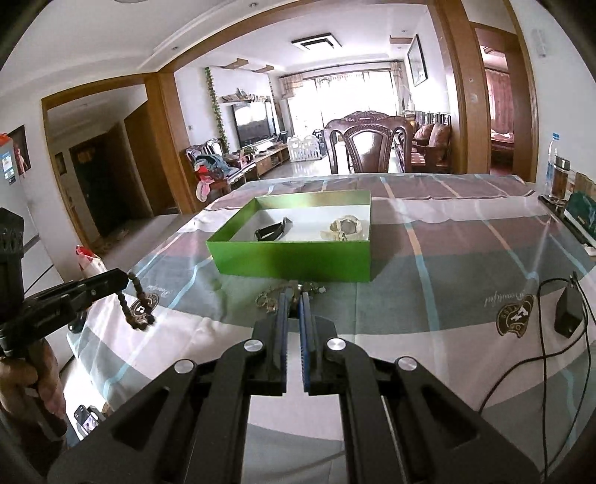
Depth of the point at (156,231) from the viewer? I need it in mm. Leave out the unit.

3051

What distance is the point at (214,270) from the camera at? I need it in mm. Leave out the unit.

440

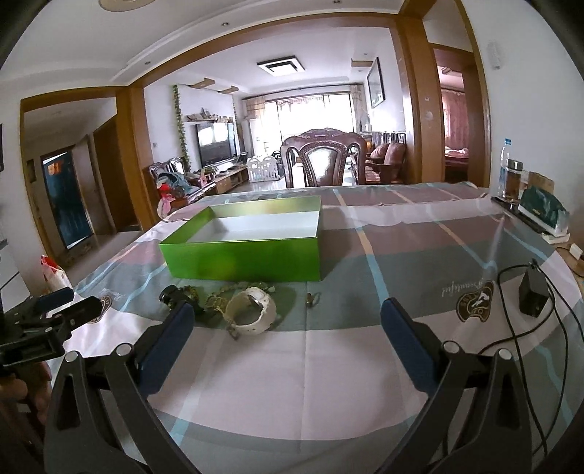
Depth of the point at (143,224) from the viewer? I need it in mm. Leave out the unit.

3067

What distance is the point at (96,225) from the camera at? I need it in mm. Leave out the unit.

3286

